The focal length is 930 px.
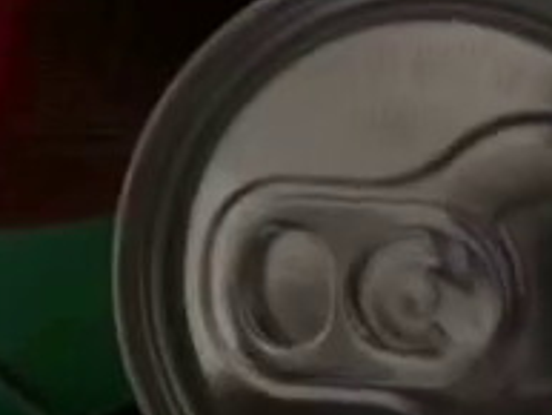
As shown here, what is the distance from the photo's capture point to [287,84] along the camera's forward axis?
8.8 cm

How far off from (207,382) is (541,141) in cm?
4.0

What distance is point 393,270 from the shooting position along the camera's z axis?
0.277 ft

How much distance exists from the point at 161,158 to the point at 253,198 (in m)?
0.01

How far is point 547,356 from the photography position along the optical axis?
3.17 inches

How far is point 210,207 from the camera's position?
0.299 feet

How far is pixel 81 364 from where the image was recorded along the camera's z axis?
0.24 meters

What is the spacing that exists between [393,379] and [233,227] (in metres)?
0.02

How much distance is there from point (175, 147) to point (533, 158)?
3.4 cm

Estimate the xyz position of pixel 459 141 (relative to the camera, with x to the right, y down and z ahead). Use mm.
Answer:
(17, -6, 82)

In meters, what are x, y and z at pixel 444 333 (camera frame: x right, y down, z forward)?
(0.015, 0.011, 0.083)

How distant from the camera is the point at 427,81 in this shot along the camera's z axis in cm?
8.4

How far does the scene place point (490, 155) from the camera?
8.1 centimetres

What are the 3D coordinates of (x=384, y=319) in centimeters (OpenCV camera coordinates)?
(1.0, 1.0, 8.5)

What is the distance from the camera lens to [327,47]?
87 mm

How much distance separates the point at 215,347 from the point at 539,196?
1.36 inches

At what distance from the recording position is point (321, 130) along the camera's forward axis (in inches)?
3.43
